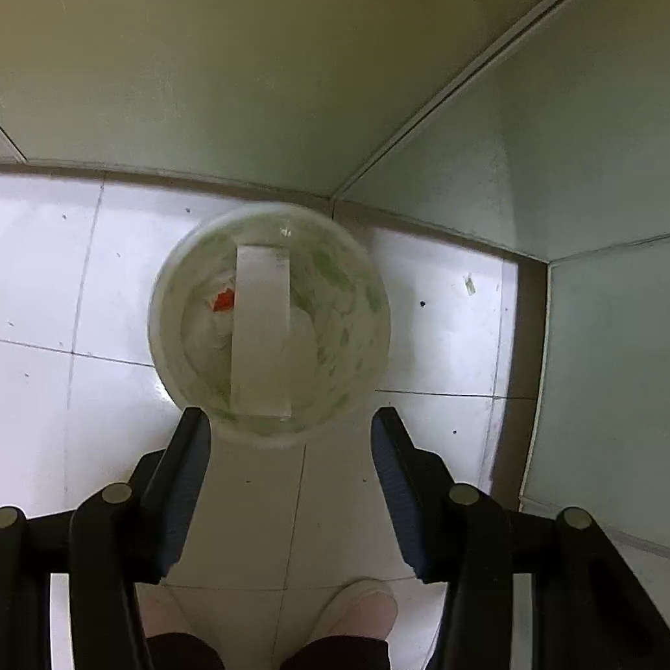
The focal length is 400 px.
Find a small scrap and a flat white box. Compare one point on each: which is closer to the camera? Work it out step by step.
Small scrap: pixel (469, 283), depth ~ 50.5 cm
Flat white box: pixel (262, 332), depth ~ 34.2 cm
Comparison: 34.2 < 50.5
Closer: flat white box
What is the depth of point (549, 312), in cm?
47.8
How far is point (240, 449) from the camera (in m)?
0.418
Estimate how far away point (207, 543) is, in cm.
40.6
